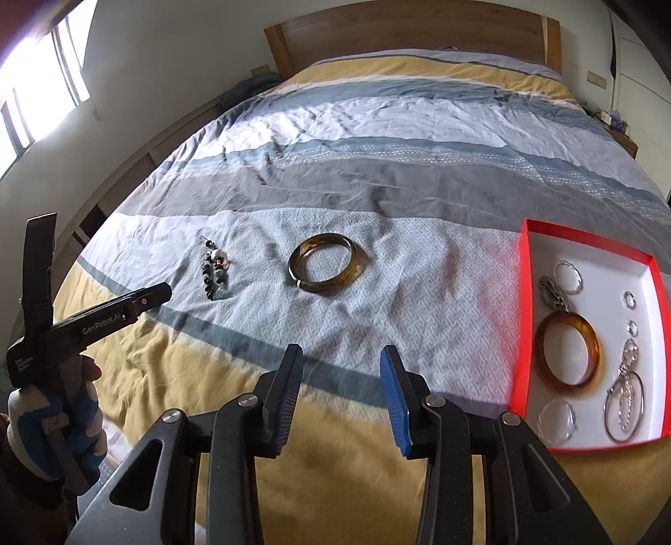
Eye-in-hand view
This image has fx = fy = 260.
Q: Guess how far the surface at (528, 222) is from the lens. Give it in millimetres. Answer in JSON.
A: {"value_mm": 203}
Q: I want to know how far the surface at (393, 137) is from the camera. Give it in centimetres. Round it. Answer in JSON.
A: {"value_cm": 44}
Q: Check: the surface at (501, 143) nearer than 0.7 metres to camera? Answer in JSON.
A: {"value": true}
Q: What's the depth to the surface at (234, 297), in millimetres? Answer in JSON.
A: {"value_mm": 272}
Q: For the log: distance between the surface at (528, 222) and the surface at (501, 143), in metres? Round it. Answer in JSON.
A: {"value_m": 0.29}
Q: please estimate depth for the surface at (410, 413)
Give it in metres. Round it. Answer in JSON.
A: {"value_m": 0.07}
